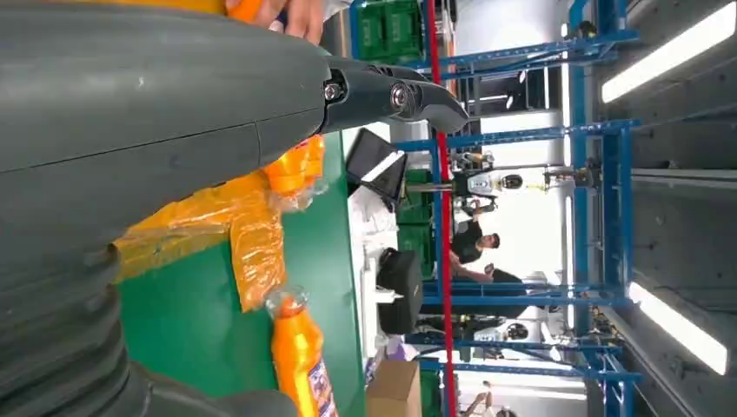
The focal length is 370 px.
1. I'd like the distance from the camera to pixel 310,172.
57.7 centimeters
